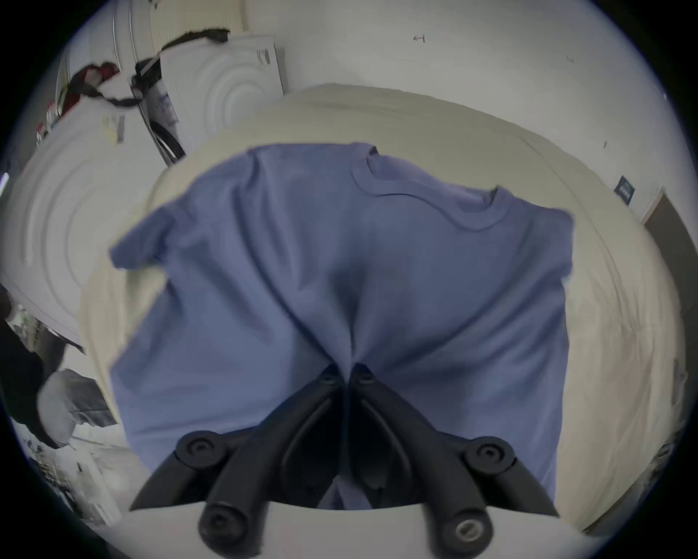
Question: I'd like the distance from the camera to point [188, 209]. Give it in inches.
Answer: I'd say 7.2 inches.

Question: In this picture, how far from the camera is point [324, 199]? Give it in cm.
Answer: Close to 17.8 centimetres.

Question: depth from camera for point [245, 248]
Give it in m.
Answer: Roughly 0.157 metres.

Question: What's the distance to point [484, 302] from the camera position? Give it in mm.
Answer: 142 millimetres or so.

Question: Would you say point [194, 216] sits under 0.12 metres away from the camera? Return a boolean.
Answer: False

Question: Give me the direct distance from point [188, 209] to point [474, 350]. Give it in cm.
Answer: Somewhere around 31.8 centimetres.

